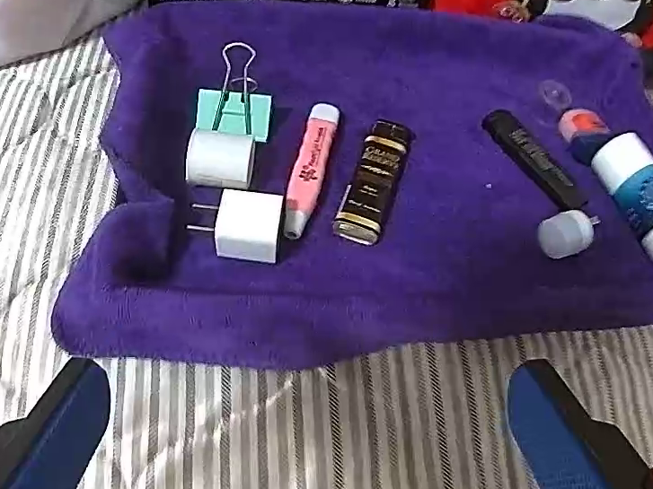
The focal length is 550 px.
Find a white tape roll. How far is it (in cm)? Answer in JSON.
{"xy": [220, 157], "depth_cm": 26.7}
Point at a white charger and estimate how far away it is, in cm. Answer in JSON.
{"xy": [249, 224], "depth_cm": 24.6}
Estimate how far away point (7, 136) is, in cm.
30.4
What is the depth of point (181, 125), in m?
0.30
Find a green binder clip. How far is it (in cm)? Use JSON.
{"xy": [235, 110], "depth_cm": 30.0}
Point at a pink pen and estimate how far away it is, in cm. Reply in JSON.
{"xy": [312, 170], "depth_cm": 28.4}
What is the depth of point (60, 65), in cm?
34.2
